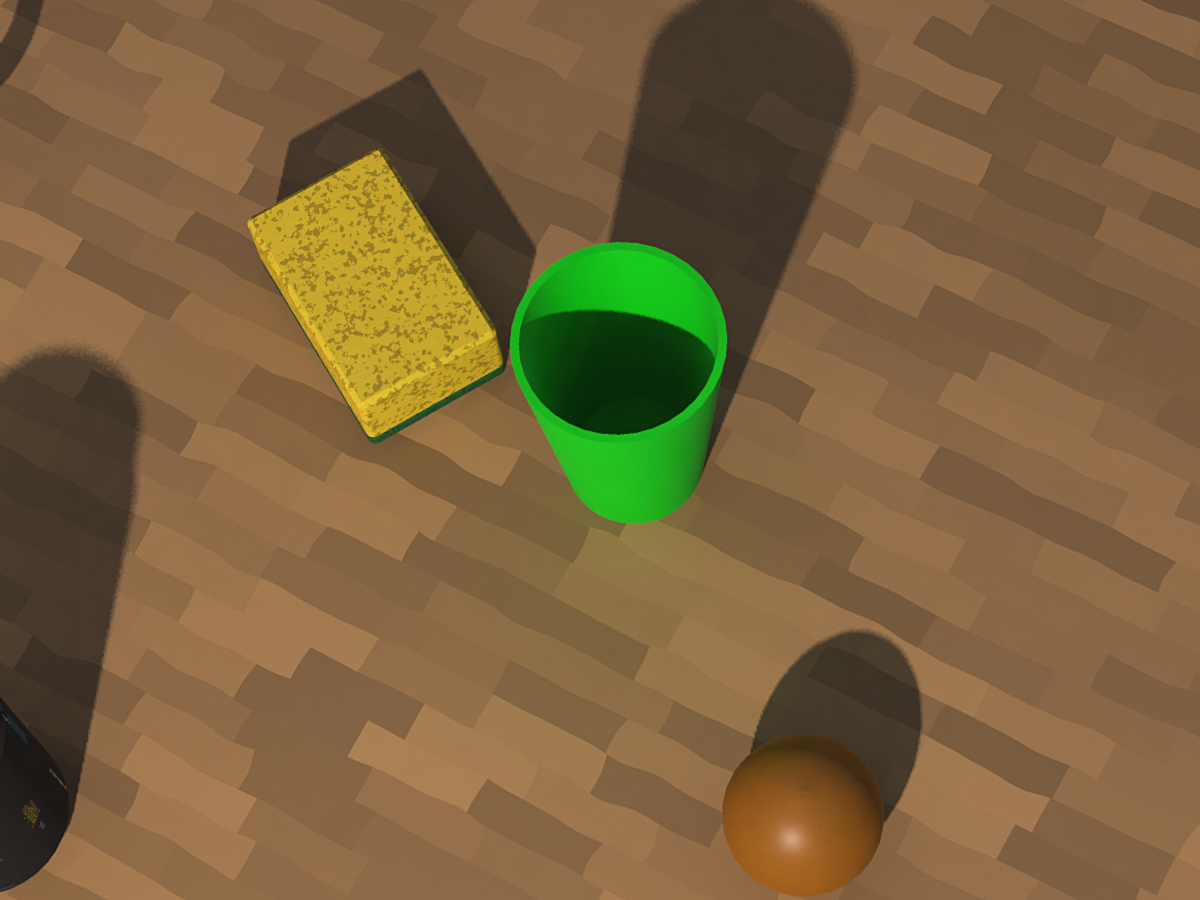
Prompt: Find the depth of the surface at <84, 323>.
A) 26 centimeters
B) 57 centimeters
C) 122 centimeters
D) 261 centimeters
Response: C) 122 centimeters

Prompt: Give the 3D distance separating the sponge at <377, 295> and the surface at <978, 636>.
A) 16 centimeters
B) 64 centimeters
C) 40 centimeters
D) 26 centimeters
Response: D) 26 centimeters

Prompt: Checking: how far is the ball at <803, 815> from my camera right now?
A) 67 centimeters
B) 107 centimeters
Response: B) 107 centimeters

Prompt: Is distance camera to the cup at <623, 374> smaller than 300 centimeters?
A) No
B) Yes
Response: B) Yes

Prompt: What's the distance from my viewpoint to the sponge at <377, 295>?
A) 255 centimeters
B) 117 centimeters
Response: B) 117 centimeters

